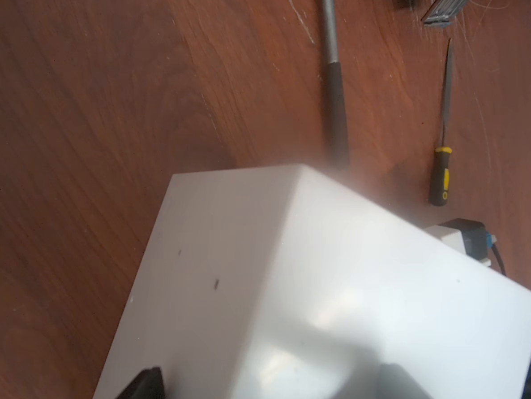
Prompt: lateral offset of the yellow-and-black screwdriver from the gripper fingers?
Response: Right: 183 mm.

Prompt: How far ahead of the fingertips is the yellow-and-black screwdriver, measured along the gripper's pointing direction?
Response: Around 237 mm.

